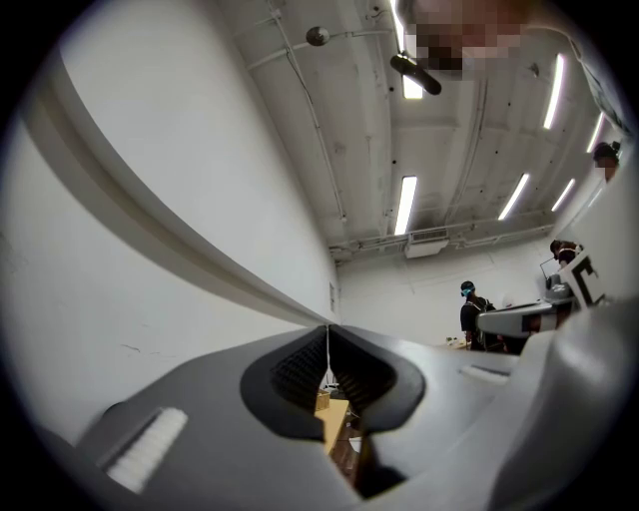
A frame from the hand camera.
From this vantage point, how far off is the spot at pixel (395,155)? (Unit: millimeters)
1959 millimeters from the camera.
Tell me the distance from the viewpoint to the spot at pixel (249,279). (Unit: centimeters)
92.3 centimeters.
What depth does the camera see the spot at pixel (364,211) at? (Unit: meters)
2.790 meters or so.
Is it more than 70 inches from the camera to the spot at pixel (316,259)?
yes
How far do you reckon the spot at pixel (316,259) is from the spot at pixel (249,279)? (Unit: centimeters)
My estimate is 136.5 centimeters.
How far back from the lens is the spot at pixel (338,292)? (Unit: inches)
About 145.3 inches from the camera.
